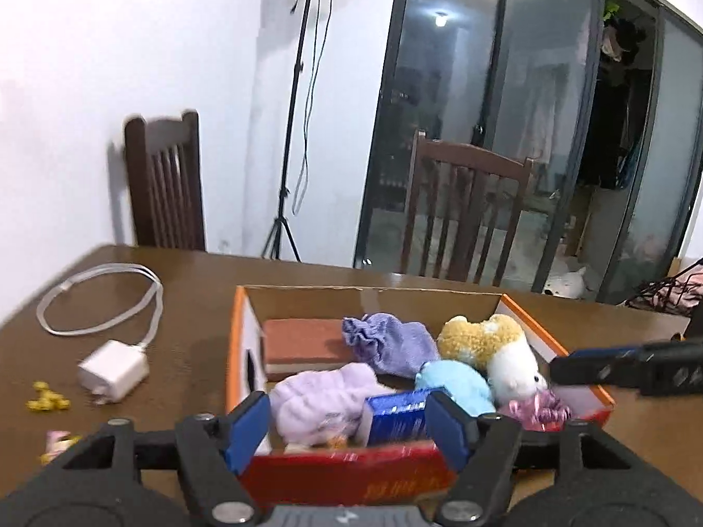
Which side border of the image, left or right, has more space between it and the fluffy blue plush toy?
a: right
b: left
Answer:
b
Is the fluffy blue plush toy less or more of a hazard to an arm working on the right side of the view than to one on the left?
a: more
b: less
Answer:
a
